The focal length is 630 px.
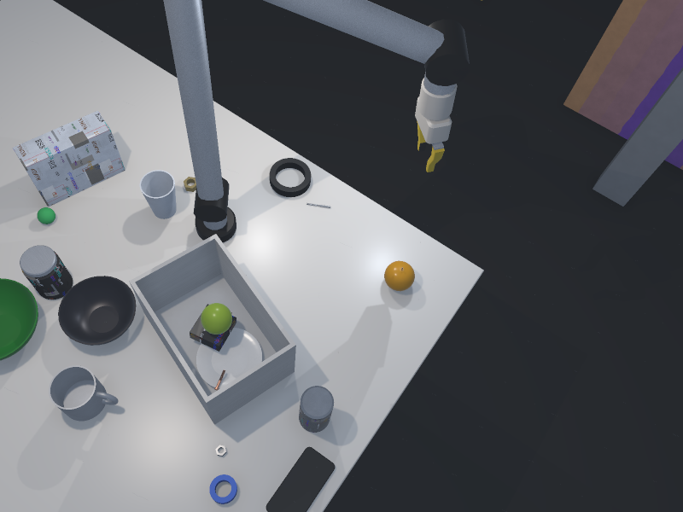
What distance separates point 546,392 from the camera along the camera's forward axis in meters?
2.36

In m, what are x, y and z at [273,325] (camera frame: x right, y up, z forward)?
(-0.137, -0.140, 1.280)

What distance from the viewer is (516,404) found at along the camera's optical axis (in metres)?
2.33

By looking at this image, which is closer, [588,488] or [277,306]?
[277,306]

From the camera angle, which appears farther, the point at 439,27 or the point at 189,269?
the point at 189,269

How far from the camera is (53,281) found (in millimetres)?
1351

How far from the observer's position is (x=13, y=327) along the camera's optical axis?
4.517ft

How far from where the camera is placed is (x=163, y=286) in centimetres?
135.6

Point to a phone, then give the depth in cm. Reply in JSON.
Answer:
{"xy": [301, 483], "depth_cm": 127.1}

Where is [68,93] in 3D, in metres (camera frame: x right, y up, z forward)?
(-0.729, 0.435, 1.697)

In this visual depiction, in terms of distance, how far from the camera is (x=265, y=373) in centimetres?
125.7

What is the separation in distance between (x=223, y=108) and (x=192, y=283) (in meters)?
0.54

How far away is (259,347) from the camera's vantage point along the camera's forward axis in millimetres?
1388

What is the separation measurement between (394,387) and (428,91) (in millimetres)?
639

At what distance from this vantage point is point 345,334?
1439 mm

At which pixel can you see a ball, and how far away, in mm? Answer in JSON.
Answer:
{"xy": [46, 215], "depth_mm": 1476}

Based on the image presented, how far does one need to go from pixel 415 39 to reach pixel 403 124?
6.293ft

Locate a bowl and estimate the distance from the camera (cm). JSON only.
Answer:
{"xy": [97, 311], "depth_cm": 141.1}

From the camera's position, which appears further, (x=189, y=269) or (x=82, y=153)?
(x=82, y=153)

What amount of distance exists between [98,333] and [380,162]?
66.01 inches

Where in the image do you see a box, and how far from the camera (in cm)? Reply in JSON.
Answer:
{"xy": [71, 158], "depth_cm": 145.0}
